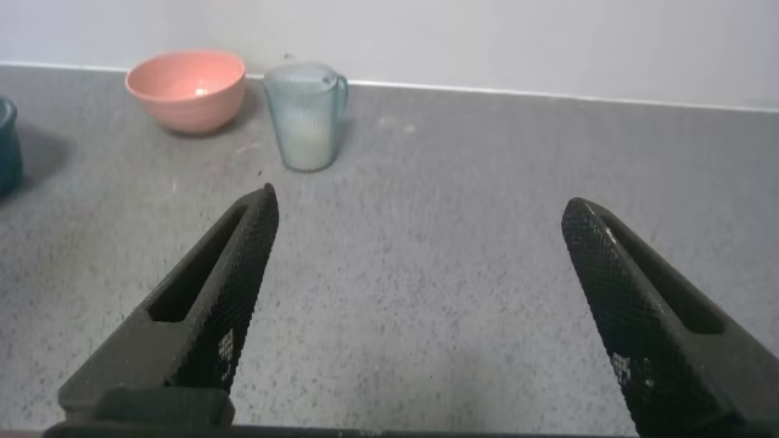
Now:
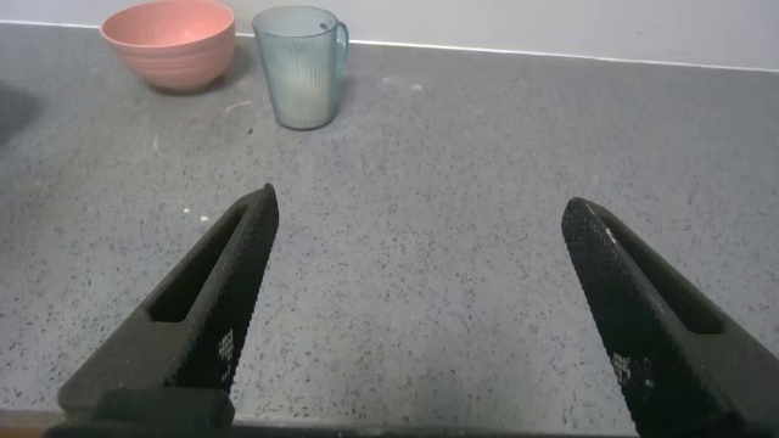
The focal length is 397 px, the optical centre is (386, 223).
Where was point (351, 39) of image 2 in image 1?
[349, 83]
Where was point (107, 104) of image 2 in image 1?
[129, 147]
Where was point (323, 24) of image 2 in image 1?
[325, 79]
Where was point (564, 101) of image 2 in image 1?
[545, 141]
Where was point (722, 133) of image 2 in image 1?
[687, 171]
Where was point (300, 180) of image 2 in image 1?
[304, 221]
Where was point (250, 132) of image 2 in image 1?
[259, 174]
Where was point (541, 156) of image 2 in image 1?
[521, 195]
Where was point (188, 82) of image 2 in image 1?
[202, 127]
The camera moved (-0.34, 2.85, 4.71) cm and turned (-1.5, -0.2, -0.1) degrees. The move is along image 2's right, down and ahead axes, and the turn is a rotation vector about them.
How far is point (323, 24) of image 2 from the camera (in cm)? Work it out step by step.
Match in image 1: (325, 79)
Lens distortion: small
With the camera's turn undone = (325, 79) rotated by (1.5, 0.2, 0.1) degrees = (326, 67)
Disparity in y = 67 - 24 = 43 px
Pixels from centre = 67 - 223 = -156 px
Depth = (focal length * move down - pixels from centre * move ahead) / disparity = (397 * 2.85 - (-156) * 4.71) / 43 = (1131.45 - (-734.76)) / 43 = 1866.21 / 43 = 43.4 cm
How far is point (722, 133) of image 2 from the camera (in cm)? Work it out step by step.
Match in image 1: (687, 171)
Lens distortion: small
With the camera's turn undone = (687, 171) rotated by (1.5, 0.2, 0.1) degrees = (690, 161)
Disparity in x = 690 - 722 = -32 px
Pixels from centre = 690 - 386 = 304 px
Depth = (focal length * move right - pixels from centre * move ahead) / disparity = (397 * (-0.34) - 304 * 4.71) / (-32) = (-134.98 - 1431.84) / (-32) = -1566.82 / (-32) = 49.0 cm
